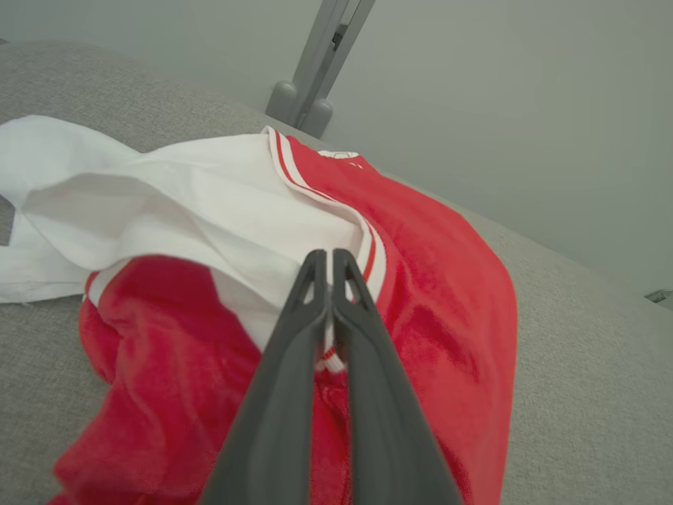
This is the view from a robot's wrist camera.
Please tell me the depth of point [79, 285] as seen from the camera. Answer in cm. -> 14.6 cm
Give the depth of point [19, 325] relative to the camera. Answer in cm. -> 12.7 cm
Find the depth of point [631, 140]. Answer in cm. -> 55.0 cm
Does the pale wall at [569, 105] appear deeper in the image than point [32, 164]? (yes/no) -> yes
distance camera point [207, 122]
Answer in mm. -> 240 mm
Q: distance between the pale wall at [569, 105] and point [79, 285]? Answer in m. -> 0.637 m
